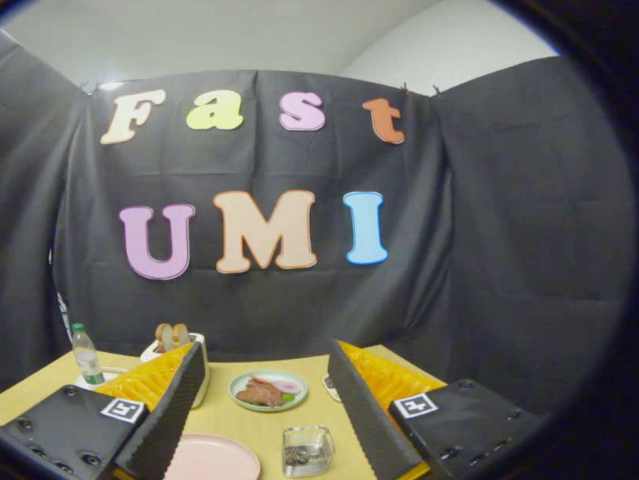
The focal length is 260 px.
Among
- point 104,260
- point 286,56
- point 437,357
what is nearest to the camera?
point 104,260

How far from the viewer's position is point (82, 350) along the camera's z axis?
13.53 inches

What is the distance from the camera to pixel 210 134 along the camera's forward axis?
0.849 meters

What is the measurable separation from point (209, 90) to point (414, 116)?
0.952 metres

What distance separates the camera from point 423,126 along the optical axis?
1.035 meters

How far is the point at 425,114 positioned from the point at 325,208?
2.572 feet

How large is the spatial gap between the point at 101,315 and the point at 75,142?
882mm

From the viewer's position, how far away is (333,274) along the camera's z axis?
3.077ft

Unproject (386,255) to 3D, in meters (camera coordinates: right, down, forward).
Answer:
(0.267, 0.068, 0.977)

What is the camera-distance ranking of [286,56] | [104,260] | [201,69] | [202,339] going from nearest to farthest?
[202,339] → [104,260] → [201,69] → [286,56]

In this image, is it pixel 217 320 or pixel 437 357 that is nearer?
pixel 217 320

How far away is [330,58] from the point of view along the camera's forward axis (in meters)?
1.463

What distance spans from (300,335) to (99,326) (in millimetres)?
818

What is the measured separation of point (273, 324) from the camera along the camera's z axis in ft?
2.876

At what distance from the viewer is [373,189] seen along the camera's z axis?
98.9 centimetres

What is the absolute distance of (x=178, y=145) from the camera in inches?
31.99

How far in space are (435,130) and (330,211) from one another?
2.328 ft

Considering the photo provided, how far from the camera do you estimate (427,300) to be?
3.164ft

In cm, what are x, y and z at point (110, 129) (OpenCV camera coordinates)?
(-85.7, -56.5, 71.3)

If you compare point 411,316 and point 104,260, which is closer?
point 104,260

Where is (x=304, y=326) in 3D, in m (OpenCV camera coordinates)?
(-0.047, 0.369, 0.901)

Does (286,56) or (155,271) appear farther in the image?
(286,56)

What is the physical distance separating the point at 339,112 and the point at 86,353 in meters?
1.314
